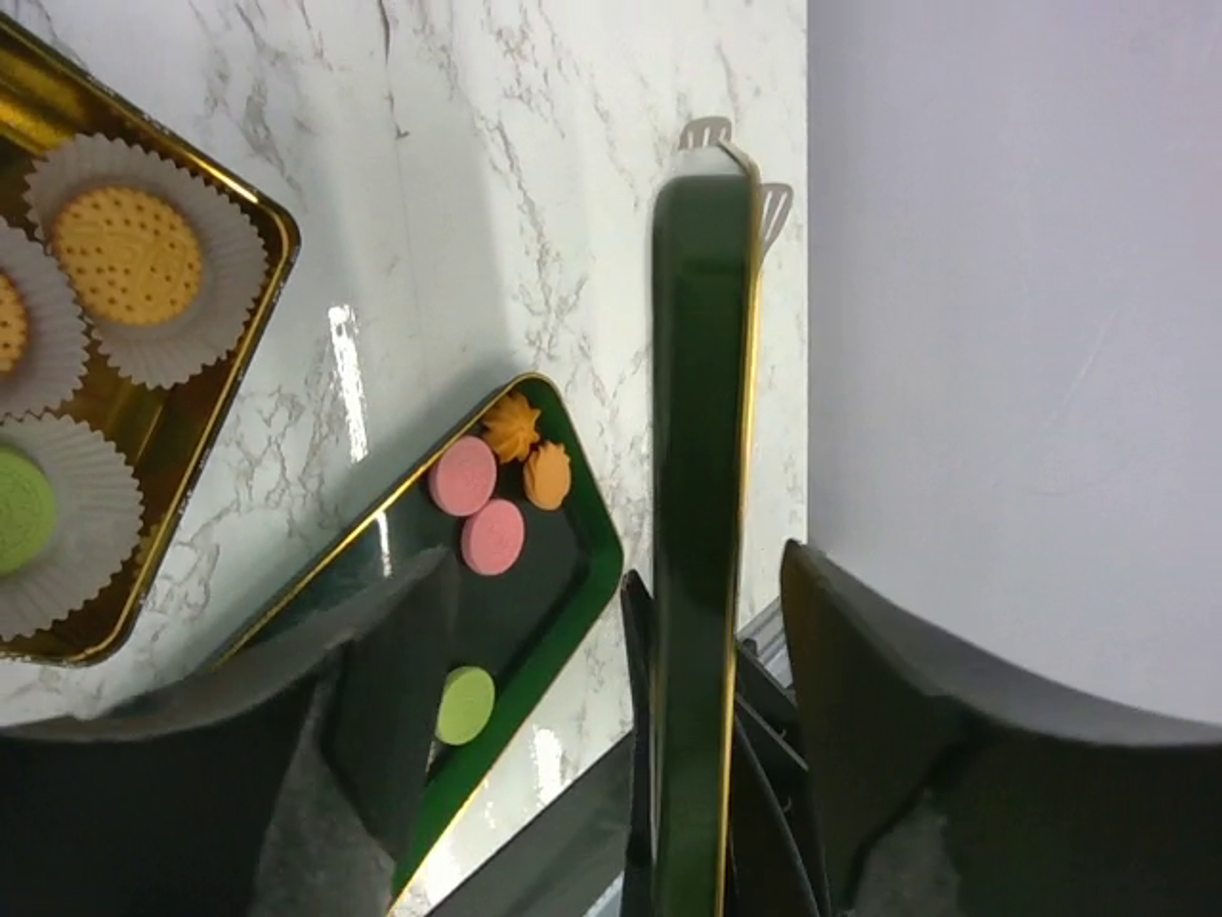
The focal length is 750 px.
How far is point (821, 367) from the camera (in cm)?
85.1
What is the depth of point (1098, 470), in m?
0.72
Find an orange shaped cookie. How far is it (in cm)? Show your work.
Position in the image: (510, 434)
Edges: (493, 448), (532, 408)
Size in pixels = √((532 − 493)² + (448 − 408)²) = 56 px
True size ≈ 3.4 cm
Depth = focal length × true size / size in pixels = 750 × 3.4 / 56 = 45.5 cm
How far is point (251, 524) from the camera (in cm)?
32.9
